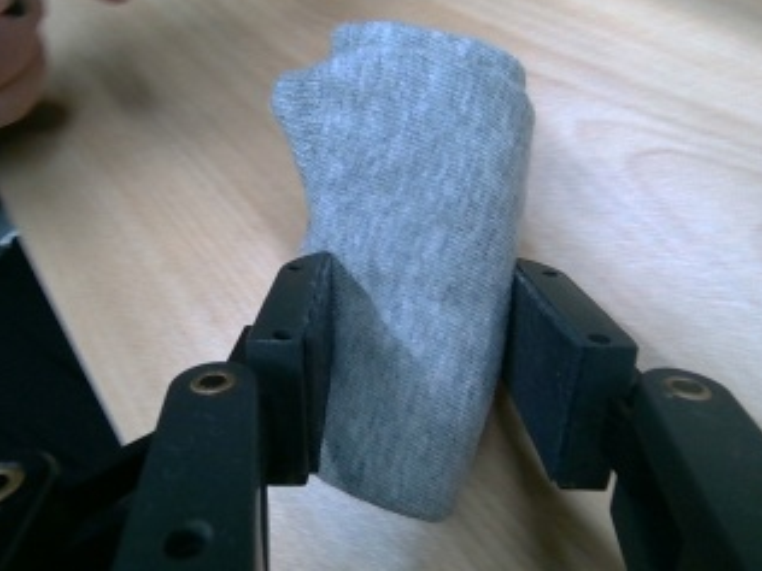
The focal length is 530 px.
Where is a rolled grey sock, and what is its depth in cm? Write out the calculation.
Position in the image: (411, 234)
Endpoints: (360, 497), (412, 28)
Span in pixels = sqrt((412 - 360)^2 + (497 - 28)^2) = 472 px
Real span ≈ 7.6 cm
Distance from the camera = focal length * real span / span in pixels = 530 * 7.6 / 472 = 8.5 cm
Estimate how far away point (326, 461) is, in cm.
8.5
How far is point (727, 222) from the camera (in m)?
0.108
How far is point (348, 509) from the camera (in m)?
0.112
